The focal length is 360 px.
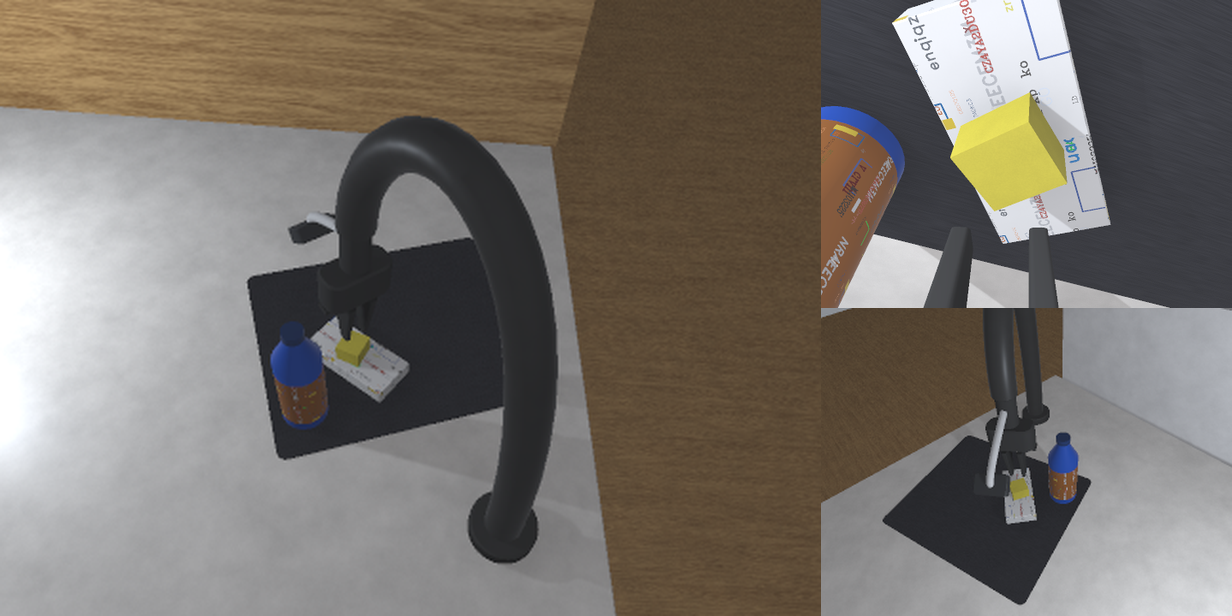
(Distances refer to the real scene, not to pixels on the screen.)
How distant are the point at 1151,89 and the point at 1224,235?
0.137 m

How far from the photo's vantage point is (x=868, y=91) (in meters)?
0.200

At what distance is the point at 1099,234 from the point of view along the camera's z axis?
0.263m

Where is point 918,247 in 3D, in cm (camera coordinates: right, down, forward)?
(-8.4, 7.3, 28.0)

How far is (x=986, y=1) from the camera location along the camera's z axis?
0.482ft

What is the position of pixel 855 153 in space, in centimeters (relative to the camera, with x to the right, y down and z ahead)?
(-8.8, 0.0, 18.5)

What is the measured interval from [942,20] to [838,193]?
90mm

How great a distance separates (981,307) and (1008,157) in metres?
0.219

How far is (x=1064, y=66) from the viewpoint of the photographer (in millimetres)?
163

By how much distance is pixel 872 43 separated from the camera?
184 millimetres

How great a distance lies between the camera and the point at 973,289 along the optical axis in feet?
1.016

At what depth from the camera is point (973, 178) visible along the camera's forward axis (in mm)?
167

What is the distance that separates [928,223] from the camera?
26.1 centimetres

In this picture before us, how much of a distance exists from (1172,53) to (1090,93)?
0.148 feet

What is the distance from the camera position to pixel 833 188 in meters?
0.164

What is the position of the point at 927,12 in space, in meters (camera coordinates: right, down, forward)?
(-0.041, -0.059, 0.151)

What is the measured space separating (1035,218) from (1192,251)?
0.134 m
